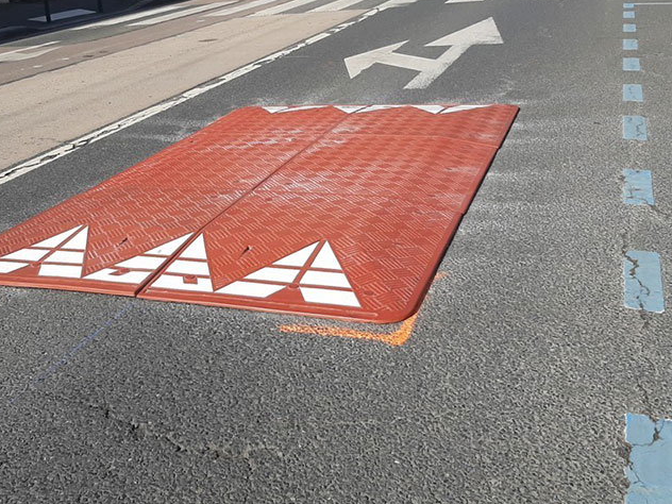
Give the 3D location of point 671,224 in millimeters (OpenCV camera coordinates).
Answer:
(1689, -143, 4636)

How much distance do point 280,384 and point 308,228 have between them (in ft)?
5.01

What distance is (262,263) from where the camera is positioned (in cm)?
418

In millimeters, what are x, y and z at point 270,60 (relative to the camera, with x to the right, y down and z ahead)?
(-784, -2308, 10518)

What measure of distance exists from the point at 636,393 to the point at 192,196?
9.66ft

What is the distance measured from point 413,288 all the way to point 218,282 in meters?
0.87

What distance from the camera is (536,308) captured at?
3733 millimetres

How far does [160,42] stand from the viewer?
13308 millimetres

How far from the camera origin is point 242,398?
10.2 ft

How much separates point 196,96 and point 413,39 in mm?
3832

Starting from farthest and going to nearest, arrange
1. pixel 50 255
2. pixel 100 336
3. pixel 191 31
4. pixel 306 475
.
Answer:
pixel 191 31 → pixel 50 255 → pixel 100 336 → pixel 306 475

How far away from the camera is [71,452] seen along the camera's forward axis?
284cm

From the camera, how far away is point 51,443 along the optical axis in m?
2.88

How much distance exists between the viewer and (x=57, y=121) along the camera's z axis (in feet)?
25.5

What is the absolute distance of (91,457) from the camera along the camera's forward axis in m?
2.81

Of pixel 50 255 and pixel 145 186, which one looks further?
pixel 145 186

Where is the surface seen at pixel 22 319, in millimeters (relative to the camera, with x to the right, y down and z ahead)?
(-1343, 292, 3741)

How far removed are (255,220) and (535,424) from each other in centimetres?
222

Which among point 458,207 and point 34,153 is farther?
point 34,153

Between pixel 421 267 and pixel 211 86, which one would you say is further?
pixel 211 86

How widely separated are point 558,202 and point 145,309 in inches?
96.6

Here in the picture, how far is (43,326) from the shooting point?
3666 millimetres

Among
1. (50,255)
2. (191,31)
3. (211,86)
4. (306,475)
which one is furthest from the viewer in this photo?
(191,31)
